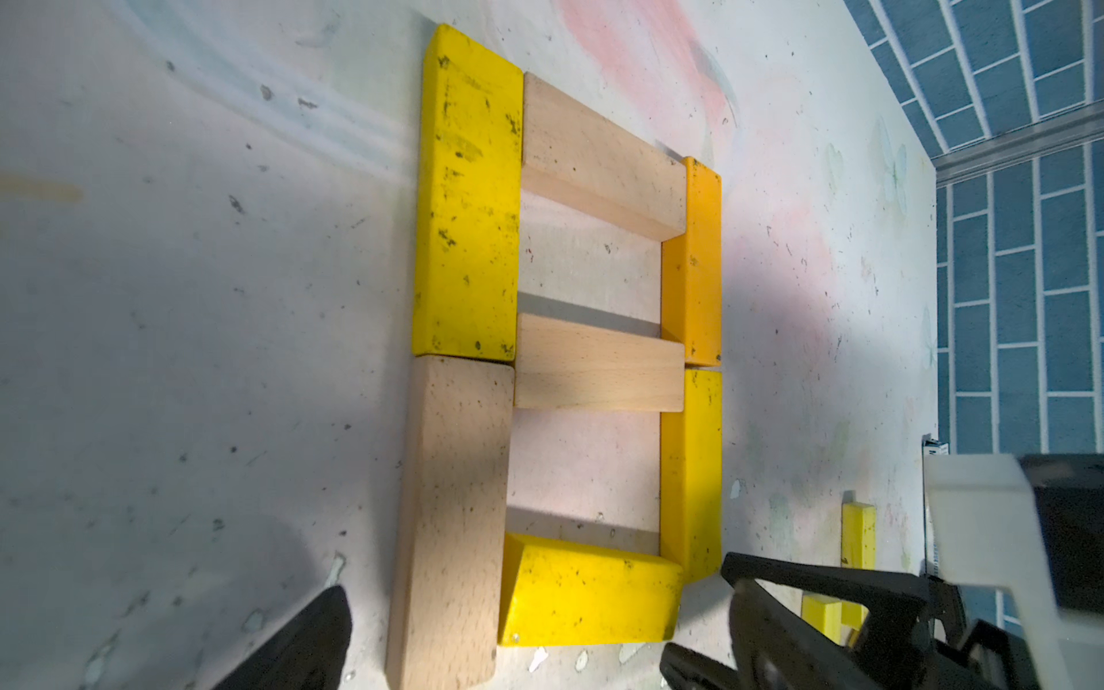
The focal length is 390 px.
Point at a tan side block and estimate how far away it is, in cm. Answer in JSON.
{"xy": [447, 524], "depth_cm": 10.9}
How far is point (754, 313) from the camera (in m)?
0.241
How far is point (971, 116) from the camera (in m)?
0.509
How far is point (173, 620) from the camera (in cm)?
8.6
